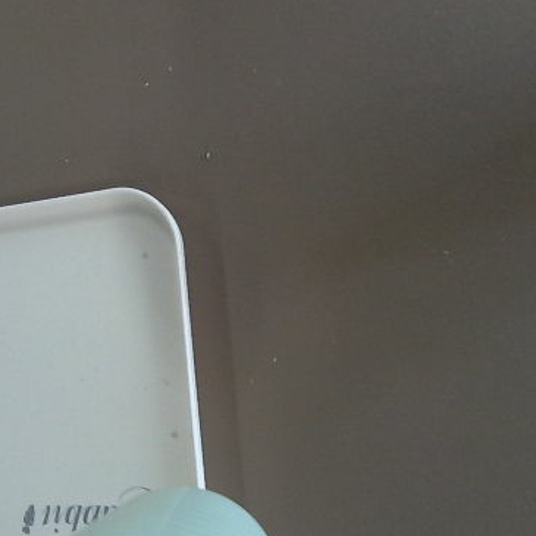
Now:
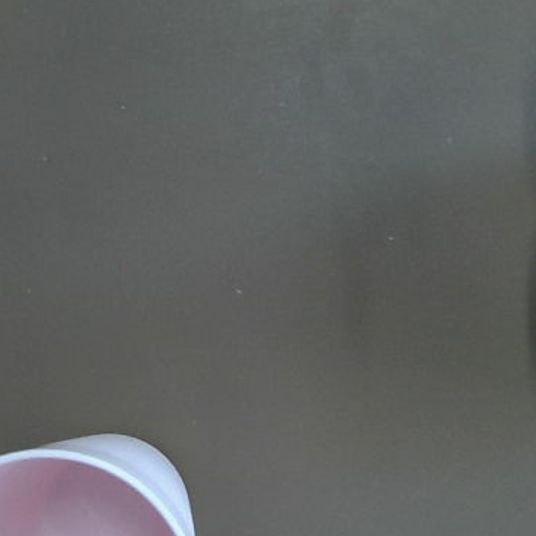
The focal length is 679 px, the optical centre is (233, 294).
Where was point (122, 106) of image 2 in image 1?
out of view
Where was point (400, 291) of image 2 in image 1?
out of view
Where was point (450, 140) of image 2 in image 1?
out of view
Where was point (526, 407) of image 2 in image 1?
out of view
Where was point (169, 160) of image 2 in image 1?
out of view
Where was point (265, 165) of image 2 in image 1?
out of view
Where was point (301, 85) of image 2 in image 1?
out of view
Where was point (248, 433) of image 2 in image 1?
out of view
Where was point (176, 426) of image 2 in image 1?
out of view
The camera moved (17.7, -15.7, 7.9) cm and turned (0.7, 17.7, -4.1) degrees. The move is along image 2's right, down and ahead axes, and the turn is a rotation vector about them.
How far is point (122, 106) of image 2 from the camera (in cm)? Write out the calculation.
In image 1: out of view, so can't triangulate
Depth ≈ 25.3 cm
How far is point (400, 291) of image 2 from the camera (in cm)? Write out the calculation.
In image 1: out of view, so can't triangulate
Depth ≈ 24.9 cm
